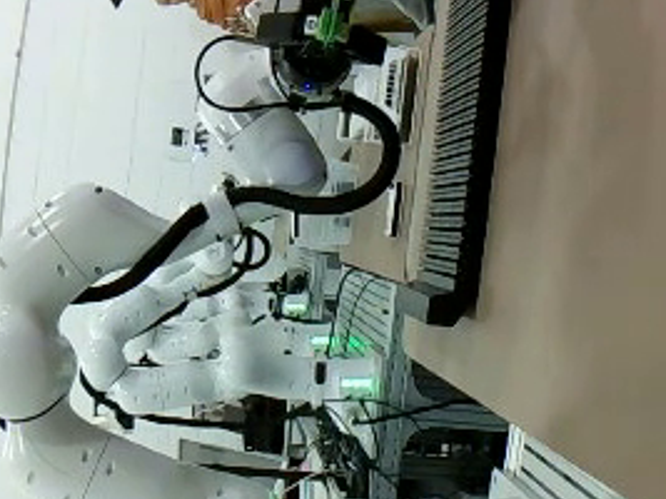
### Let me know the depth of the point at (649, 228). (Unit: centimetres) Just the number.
53.6

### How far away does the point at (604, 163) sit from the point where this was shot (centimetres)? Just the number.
61.6

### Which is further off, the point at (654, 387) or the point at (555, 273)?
point at (555, 273)

